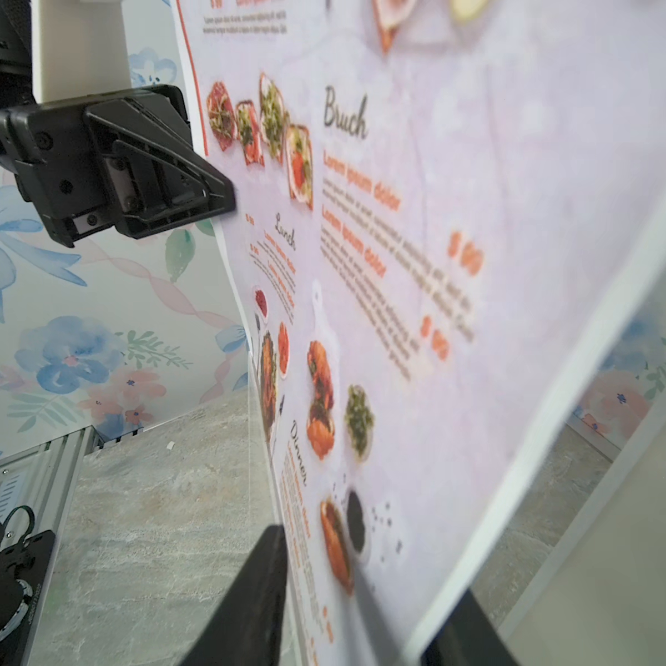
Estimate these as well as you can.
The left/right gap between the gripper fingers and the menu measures 1.3 centimetres right.
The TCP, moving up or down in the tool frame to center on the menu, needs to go 8.6 centimetres up.
